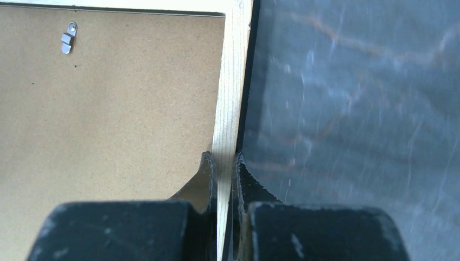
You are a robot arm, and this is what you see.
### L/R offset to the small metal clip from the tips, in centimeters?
left: 11.8 centimetres

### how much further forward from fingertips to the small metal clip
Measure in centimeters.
roughly 8.4 centimetres

